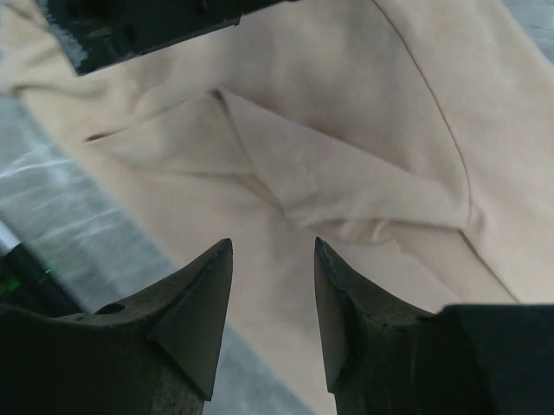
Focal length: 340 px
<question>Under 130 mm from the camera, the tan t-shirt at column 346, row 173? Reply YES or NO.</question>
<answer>NO</answer>
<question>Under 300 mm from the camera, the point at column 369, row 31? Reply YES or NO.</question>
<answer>YES</answer>
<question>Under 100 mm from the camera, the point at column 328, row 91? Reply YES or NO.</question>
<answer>NO</answer>
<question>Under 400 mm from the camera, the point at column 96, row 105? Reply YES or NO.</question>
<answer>YES</answer>
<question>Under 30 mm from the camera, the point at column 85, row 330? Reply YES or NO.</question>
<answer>NO</answer>
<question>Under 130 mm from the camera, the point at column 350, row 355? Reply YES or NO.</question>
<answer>YES</answer>
